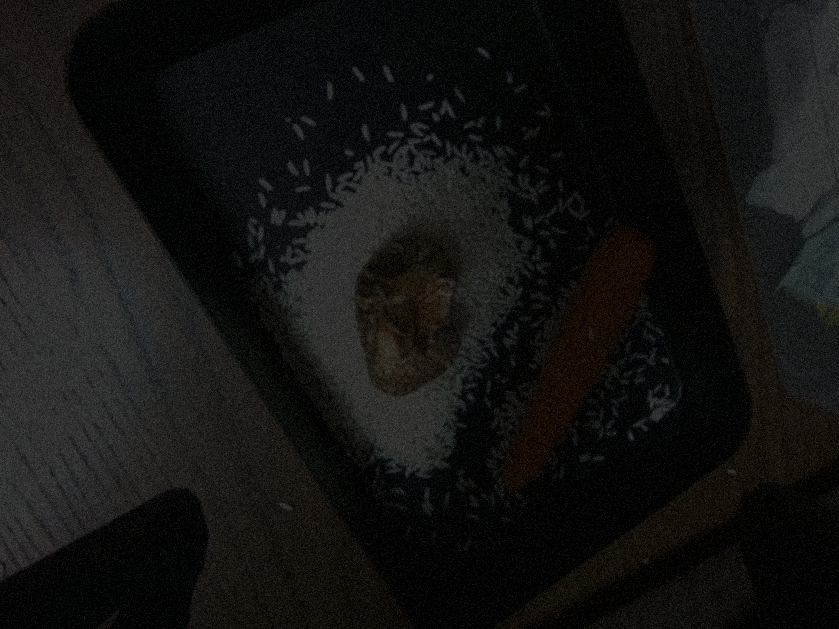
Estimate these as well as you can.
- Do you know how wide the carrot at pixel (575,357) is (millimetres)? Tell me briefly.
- I'd estimate 25 millimeters.
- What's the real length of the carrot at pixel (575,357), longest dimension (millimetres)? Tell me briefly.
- Roughly 136 millimeters.
